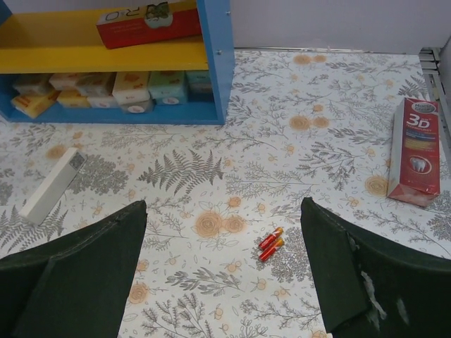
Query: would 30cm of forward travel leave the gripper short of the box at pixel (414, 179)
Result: nope
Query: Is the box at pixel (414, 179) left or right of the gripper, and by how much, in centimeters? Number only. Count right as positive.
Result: 27.2
